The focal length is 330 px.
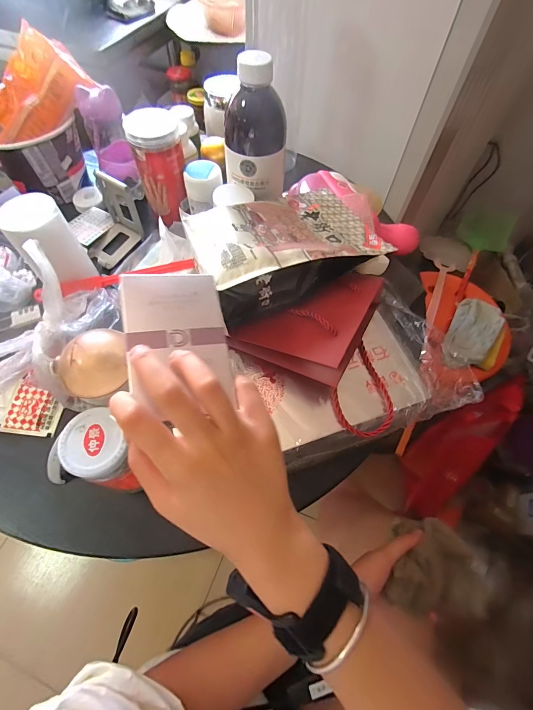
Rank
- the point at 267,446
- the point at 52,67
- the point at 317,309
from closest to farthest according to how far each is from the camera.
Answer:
the point at 267,446 → the point at 317,309 → the point at 52,67

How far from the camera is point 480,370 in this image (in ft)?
2.171

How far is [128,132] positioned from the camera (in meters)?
0.462

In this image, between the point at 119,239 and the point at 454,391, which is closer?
the point at 454,391

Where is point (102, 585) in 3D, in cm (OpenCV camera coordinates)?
(-45.9, 64.5, 93.2)

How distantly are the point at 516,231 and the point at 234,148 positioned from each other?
3.995 ft

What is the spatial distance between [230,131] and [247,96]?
0.138ft

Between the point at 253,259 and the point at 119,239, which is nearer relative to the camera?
the point at 253,259

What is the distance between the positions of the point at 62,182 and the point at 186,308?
1.614 ft

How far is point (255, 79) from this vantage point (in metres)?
0.381

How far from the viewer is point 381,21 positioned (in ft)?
1.702

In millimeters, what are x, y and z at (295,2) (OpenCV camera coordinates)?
(42, -515, 487)

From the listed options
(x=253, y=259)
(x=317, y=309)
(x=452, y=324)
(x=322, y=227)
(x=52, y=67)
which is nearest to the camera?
(x=253, y=259)

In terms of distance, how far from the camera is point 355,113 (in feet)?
1.997

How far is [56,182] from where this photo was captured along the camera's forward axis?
0.568 m

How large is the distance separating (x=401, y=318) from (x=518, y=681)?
76.9 cm

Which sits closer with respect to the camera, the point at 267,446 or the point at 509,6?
the point at 267,446

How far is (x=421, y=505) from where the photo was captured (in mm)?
865

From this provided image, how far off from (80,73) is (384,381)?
0.679m

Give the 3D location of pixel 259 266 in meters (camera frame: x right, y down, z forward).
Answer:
(-0.007, -0.088, 0.330)

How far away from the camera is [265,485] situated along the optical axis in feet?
0.724

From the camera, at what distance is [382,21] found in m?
0.519
